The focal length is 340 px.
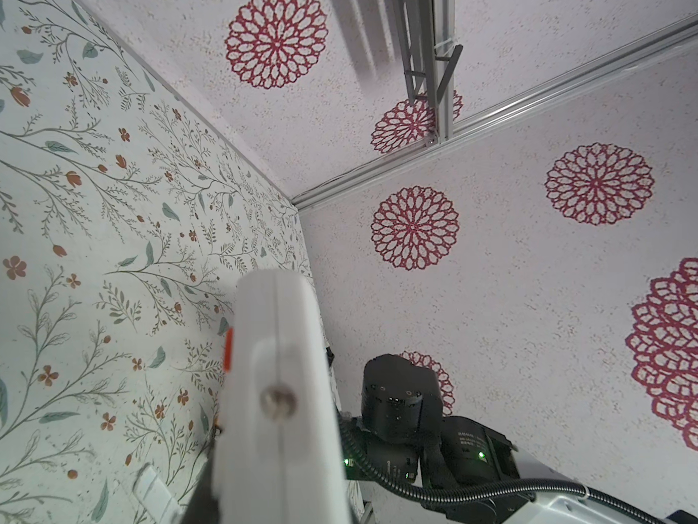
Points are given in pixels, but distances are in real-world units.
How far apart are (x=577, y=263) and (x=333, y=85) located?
0.602 meters

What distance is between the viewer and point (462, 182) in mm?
914

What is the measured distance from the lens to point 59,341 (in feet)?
0.727

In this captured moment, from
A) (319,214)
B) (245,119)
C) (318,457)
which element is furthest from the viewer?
(319,214)

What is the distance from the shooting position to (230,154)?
0.626m

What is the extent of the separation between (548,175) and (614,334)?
0.325 meters

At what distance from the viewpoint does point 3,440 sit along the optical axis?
171 millimetres

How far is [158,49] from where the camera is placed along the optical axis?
0.472 m

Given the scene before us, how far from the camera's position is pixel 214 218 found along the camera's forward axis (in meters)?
0.499

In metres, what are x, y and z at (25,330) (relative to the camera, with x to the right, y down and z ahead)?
(-0.231, 0.047, 0.200)

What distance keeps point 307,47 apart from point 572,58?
568mm

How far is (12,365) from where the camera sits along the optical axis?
0.186 metres

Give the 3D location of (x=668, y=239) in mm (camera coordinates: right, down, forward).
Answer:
(572, -38, 783)

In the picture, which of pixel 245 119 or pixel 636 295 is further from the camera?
pixel 636 295

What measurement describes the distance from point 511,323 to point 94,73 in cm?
86.2

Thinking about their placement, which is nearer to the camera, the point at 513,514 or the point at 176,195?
the point at 513,514

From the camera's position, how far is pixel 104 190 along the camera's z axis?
1.002 feet

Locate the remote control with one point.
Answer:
[276, 427]
